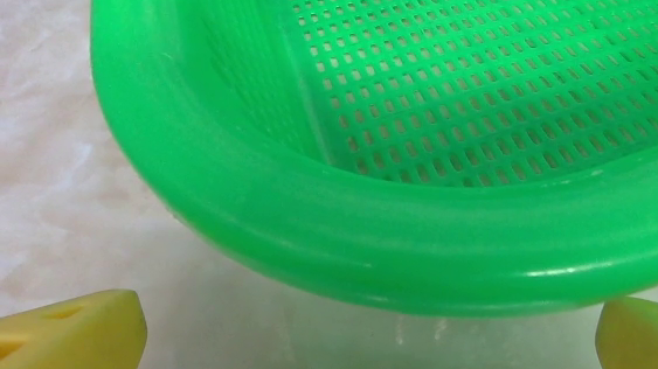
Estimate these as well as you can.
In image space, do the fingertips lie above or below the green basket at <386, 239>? below
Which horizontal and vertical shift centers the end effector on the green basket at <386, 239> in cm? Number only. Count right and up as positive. [0.2, 3.7]
